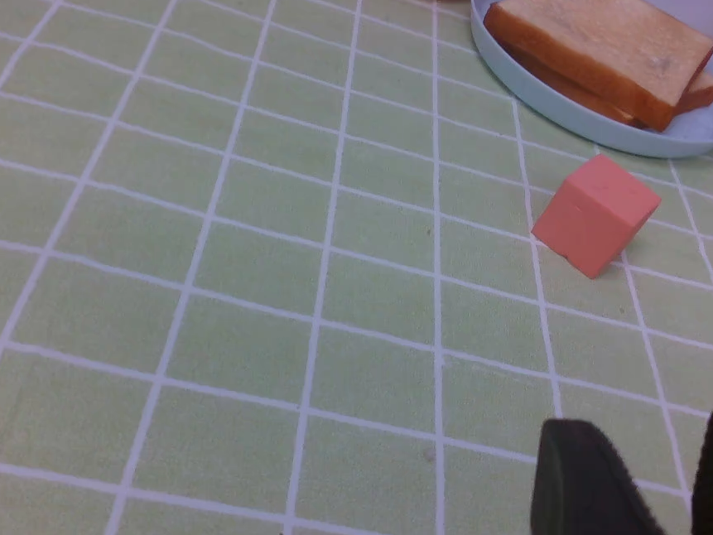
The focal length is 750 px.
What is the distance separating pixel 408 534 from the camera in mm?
232

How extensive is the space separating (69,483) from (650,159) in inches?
14.80

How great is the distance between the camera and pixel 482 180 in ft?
1.269

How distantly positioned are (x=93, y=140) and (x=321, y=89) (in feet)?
0.436

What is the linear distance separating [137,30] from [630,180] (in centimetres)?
25.3

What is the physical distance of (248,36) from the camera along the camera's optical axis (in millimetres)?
414

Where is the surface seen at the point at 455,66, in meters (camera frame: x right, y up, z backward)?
(0.060, 0.123, -0.462)

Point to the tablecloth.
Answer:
(159,310)

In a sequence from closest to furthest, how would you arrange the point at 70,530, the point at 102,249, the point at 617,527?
the point at 617,527
the point at 70,530
the point at 102,249

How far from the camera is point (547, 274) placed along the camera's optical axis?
0.349 meters

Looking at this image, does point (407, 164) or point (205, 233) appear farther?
point (407, 164)

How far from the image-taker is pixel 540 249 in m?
0.361

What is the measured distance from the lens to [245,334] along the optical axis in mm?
268

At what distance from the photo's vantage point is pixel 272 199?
1.067ft

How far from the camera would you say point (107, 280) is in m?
0.265

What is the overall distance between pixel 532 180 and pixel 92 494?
0.905ft

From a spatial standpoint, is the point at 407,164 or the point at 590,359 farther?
the point at 407,164

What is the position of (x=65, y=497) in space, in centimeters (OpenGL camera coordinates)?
(-8.0, -6.4, -20.7)
